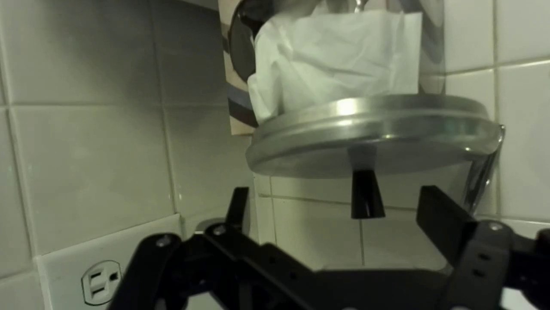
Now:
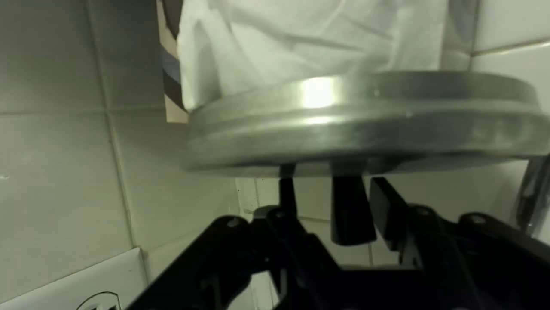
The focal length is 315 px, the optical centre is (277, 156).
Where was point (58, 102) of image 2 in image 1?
[131, 97]
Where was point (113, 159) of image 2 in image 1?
[164, 143]
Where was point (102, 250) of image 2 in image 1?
[153, 212]
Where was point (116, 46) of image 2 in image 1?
[172, 57]
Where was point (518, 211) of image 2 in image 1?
[466, 196]
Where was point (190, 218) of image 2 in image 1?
[217, 195]
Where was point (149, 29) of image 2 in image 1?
[195, 44]
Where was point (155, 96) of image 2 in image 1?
[198, 97]
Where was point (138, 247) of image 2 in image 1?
[178, 213]
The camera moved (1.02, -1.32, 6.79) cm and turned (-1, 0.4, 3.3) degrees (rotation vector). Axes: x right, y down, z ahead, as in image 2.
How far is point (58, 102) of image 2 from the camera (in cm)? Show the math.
Same point in image 1: (131, 97)
Lens distortion: small
Corrected for the turn = (131, 97) rotated by (1, -0.4, -3.3) degrees = (125, 100)
Parallax in x = 125 - 58 = 67 px
Pixels from centre = 125 - 277 = -152 px
Depth = (focal length * move right - pixels from centre * move ahead) / parallax = (315 * 1.02 - (-152) * 6.79) / 67 = (321.3 - (-1032.08)) / 67 = 1353.38 / 67 = 20.2 cm
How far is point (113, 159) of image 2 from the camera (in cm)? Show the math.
Same point in image 1: (164, 143)
Lens distortion: small
Corrected for the turn = (164, 143) rotated by (1, -0.4, -3.3) degrees = (161, 144)
Parallax in x = 161 - 113 = 48 px
Pixels from centre = 161 - 277 = -116 px
Depth = (focal length * move right - pixels from centre * move ahead) / parallax = (315 * 1.02 - (-116) * 6.79) / 48 = (321.3 - (-787.64)) / 48 = 1108.94 / 48 = 23.1 cm
